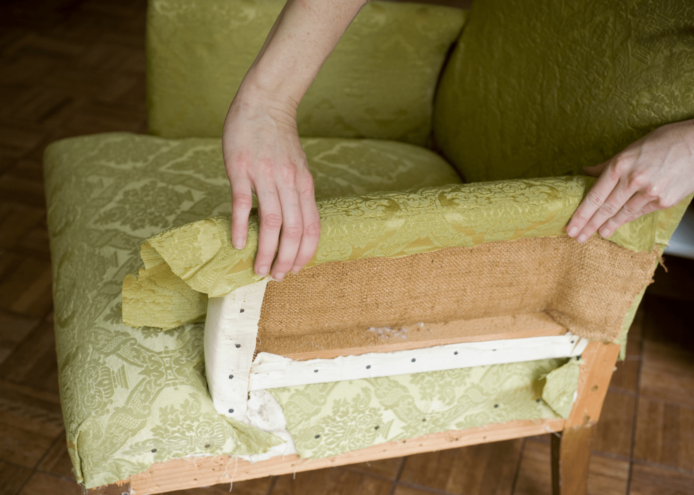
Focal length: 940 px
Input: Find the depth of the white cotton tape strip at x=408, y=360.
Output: 93.4 cm
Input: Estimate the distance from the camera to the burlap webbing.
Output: 90.8 cm
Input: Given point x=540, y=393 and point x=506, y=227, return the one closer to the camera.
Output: point x=506, y=227
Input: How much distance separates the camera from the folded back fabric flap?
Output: 80.9 cm
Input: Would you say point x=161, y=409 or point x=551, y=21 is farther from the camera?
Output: point x=551, y=21
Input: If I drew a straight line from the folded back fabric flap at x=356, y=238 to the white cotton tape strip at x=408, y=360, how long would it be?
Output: 18.1 cm
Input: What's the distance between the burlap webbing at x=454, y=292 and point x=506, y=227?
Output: 9.8 cm
